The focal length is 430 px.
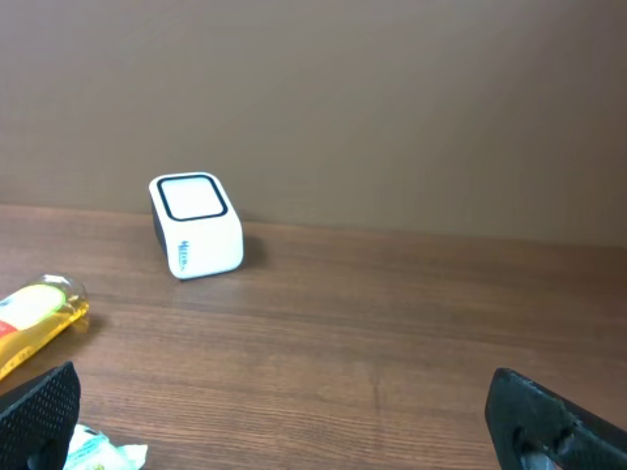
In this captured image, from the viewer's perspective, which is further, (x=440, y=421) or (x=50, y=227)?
(x=50, y=227)

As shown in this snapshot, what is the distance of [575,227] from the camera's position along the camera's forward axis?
63.3 cm

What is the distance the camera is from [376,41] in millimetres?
525

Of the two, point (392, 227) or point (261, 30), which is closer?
point (261, 30)

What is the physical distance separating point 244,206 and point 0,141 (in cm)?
36.7

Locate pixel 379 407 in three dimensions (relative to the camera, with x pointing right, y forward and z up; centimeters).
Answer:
(5.1, 33.4, -13.5)

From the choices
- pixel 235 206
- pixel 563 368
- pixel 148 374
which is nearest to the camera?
pixel 148 374

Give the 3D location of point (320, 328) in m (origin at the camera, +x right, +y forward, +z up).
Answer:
(0.006, 0.416, -0.091)

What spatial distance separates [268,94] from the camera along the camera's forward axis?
0.552m

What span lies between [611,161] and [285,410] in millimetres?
547

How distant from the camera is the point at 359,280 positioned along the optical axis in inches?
19.85

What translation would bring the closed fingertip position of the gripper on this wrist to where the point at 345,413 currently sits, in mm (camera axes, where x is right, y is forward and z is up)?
(31, 232, -102)

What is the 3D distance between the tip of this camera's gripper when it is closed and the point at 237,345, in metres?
0.303

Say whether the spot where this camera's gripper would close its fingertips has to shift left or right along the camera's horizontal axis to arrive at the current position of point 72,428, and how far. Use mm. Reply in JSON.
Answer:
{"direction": "left", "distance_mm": 46}

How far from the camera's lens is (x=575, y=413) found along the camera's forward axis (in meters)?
0.074

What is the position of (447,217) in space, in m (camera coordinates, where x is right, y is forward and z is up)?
(0.192, 0.627, 0.026)

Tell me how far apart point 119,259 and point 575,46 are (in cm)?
60.8

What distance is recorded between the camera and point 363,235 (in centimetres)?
61.4

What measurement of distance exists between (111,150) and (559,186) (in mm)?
629

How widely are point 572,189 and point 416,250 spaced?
0.234 m

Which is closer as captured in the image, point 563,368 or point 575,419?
point 575,419

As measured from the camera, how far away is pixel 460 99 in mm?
555

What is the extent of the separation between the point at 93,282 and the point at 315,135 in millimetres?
333

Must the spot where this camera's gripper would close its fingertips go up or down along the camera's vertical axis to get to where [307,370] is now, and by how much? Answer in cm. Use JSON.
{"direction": "down", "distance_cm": 8.1}

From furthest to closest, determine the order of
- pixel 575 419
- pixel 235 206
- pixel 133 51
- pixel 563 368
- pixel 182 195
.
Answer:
pixel 235 206
pixel 133 51
pixel 182 195
pixel 563 368
pixel 575 419

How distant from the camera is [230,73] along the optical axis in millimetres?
541

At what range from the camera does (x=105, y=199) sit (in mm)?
619
